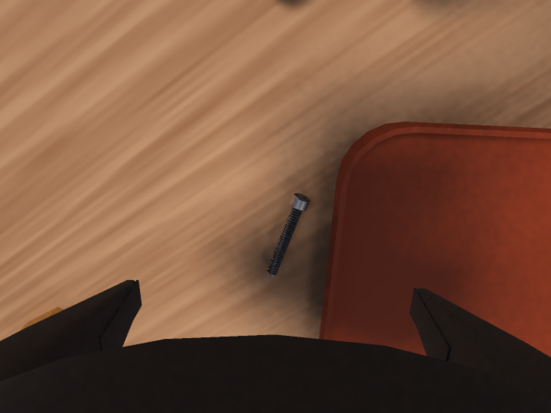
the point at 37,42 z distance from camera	5.5 inches
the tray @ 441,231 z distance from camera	6.4 inches
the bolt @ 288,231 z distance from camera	6.3 inches
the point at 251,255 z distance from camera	6.7 inches
